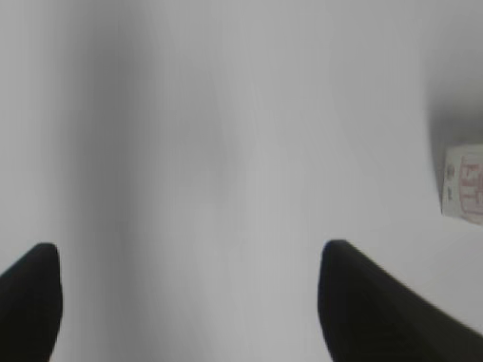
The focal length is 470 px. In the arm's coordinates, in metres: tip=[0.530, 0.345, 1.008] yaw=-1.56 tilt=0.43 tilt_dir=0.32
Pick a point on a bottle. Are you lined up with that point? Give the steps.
Bottle: at (463, 181)
Where the gripper would land: (225, 200)
Error right in the image ≈ 0.154 m
Error up in the image ≈ 0.017 m
Image right, in the arm's axes = (cos(yaw), sin(yaw)) = (cos(-1.56), sin(-1.56)) = (0.011, -1.000)
Image up, in the arm's axes = (-sin(yaw), cos(yaw)) = (1.000, 0.011)
Move = error right × image right + error up × image up = 0.154 × (0.011, -1.000) + 0.017 × (1.000, 0.011) = (0.019, -0.154) m
Goal = tip + move = (0.530, 0.345) + (0.019, -0.154) = (0.549, 0.191) m
Length of the move = √(0.019² + (-0.154)²) = 0.155 m
Lined up (within 0.02 m)? 0.155 ≥ 0.02, so no
